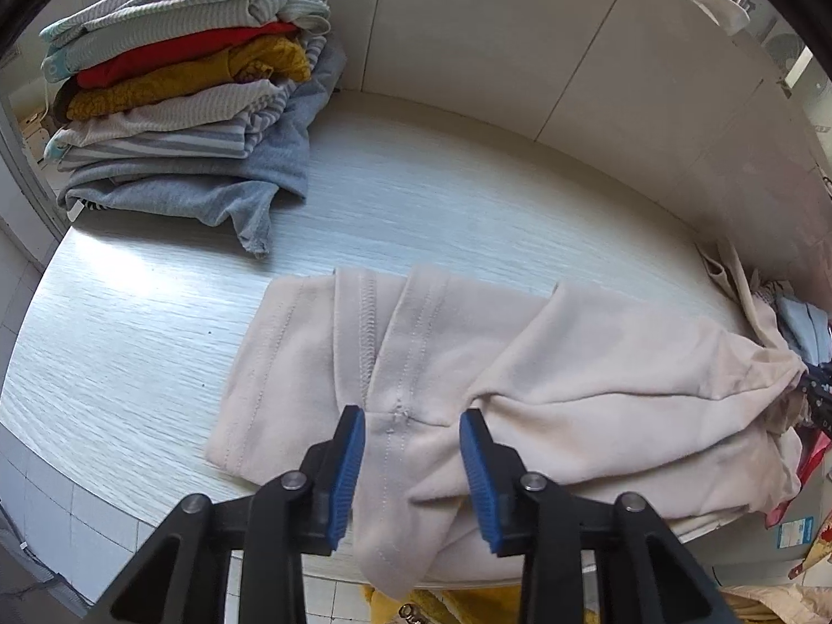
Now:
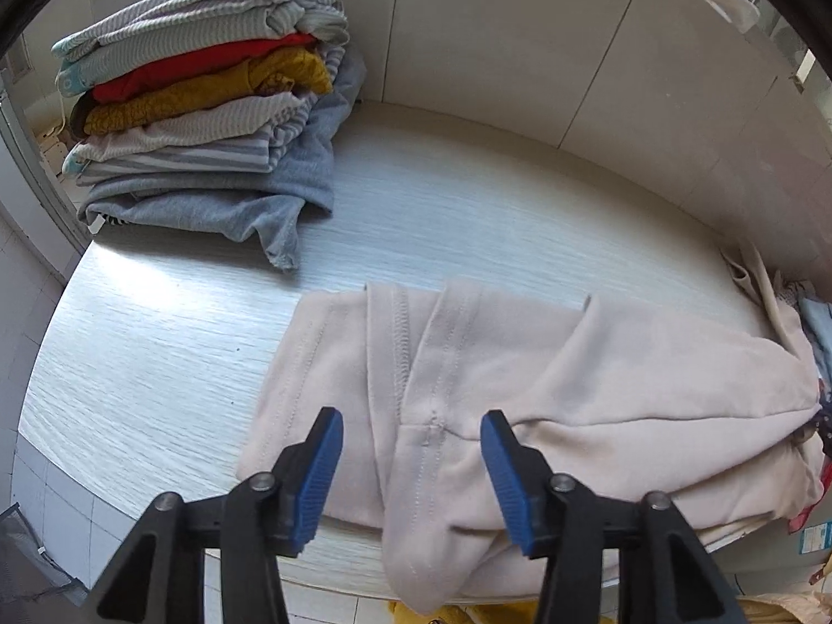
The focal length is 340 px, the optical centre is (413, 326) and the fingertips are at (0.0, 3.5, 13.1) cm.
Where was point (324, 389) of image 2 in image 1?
[292, 371]
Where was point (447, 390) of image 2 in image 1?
[413, 378]
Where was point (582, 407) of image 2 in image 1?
[541, 387]
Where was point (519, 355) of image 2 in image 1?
[486, 342]
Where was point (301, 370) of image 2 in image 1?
[269, 352]
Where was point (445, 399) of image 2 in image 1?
[411, 387]
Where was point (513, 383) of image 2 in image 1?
[478, 369]
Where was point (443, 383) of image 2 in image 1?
[409, 371]
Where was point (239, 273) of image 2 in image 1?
[212, 258]
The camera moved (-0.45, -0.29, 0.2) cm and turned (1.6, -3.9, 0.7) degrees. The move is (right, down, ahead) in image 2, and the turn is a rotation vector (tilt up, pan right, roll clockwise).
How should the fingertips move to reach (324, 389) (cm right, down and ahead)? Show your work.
Match in image 1: (292, 371)
Lens distortion: small
Without the rotation = (292, 371) rotated by (-1.6, 3.9, -0.7) degrees = (318, 381)
Shift in y = 381 - 389 = -8 px, too small to triangulate
Depth by eye ≈ 15.1 cm
Right of the camera ≈ -4.1 cm
Down from the camera ≈ 2.9 cm
From the fingertips = (right, down, depth) - fingertips = (-4.1, 2.9, 15.1) - (0.0, 3.5, 13.1) = (-4.1, -0.6, 2.0) cm
If I closed now, would that point be between the fingertips? no
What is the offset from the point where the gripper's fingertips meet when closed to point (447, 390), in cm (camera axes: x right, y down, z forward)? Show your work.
Match in image 1: (413, 378)
Lens distortion: small
Without the rotation = (413, 378) rotated by (-1.6, 3.9, -0.7) degrees = (437, 388)
Shift in x = 437 - 447 = -10 px
Pixels from centre = 437 - 413 = 24 px
Depth = (focal length · move right - pixels from centre · move ahead) / shift = (340 · (-0.45) - 24 · 0.2) / (-10) = (-153 - 4.8) / (-10) = -157.8 / (-10) = 15.8 cm
Right of the camera = (x - centre x) · depth / focal length = (447 - 413) · 15.8 / 340 = 1.6 cm
Down from the camera = (y - centre y) · depth / focal length = (390 - 326) · 15.8 / 340 = 3.0 cm
From the fingertips = (right, down, depth) - fingertips = (1.6, 3.0, 15.8) - (0.0, 3.5, 13.1) = (1.6, -0.5, 2.7) cm
If I closed now, would that point be between the fingertips? no
